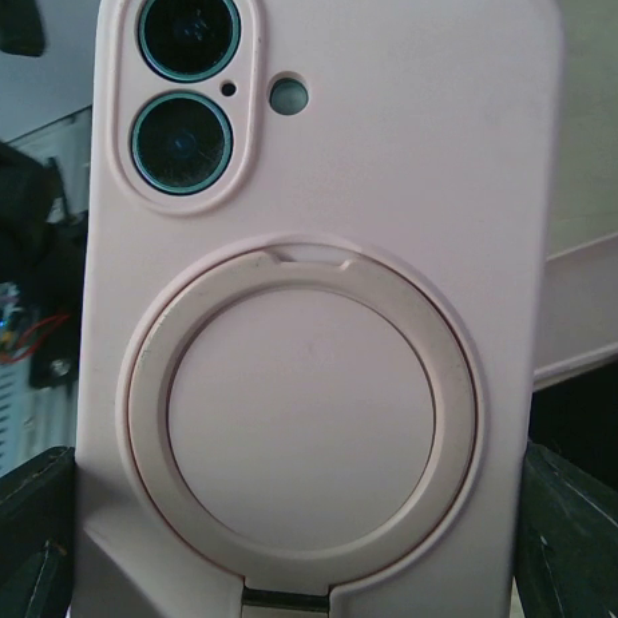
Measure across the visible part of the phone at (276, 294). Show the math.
Actual size ≈ 7.1 cm
Edges: (86, 285), (536, 308)
Size in pixels = √((536 − 86)² + (308 − 285)²) = 451 px
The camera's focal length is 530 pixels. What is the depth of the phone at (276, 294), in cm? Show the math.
Distance from the camera = focal length × actual size / size in pixels = 530 × 7.1 / 451 = 8.3 cm
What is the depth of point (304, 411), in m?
0.082
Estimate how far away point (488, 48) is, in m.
0.078
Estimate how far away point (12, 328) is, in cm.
47.0
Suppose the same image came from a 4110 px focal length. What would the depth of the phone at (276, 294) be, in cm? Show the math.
Distance from the camera = focal length × actual size / size in pixels = 4110 × 7.1 / 451 = 64.7 cm
